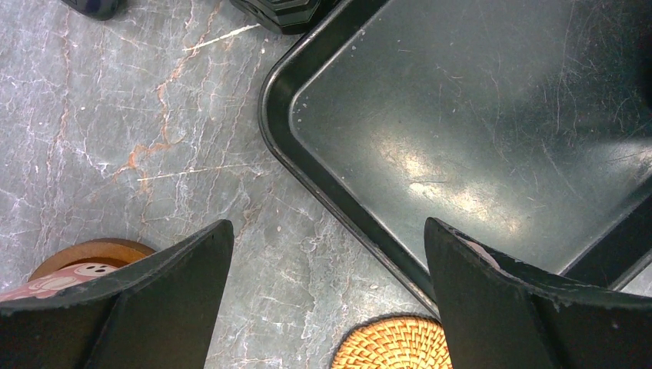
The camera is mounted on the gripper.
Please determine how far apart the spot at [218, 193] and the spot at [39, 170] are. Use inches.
4.7 in
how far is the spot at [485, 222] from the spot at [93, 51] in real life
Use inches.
10.9 in
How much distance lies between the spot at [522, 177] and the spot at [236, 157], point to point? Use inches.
7.4 in
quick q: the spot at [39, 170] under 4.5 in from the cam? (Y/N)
N
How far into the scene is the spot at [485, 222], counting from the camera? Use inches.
8.7 in
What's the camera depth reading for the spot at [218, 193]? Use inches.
8.6 in
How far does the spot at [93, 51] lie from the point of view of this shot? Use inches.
8.3 in
